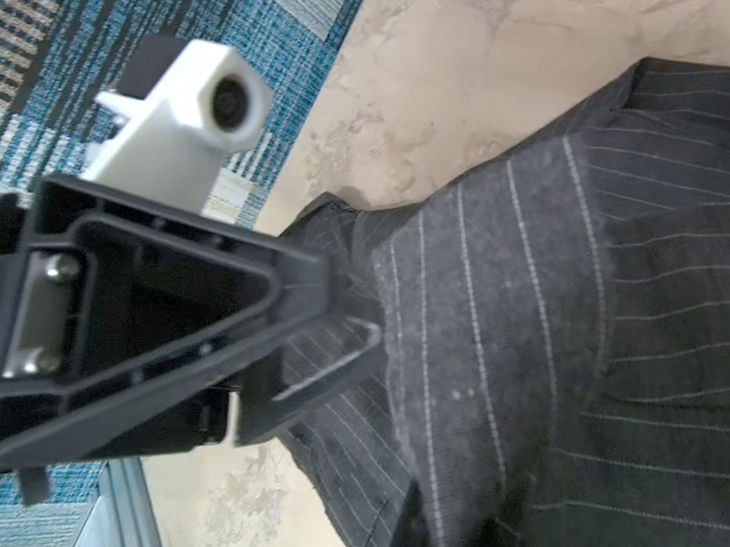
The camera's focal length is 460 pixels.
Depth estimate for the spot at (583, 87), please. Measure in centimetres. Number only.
29.3
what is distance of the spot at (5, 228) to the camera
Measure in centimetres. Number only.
13.6
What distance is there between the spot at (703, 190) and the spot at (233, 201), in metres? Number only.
0.578
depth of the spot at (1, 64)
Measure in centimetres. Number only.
51.2
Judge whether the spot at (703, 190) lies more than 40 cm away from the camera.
no
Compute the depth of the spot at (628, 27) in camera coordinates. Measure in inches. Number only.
10.9
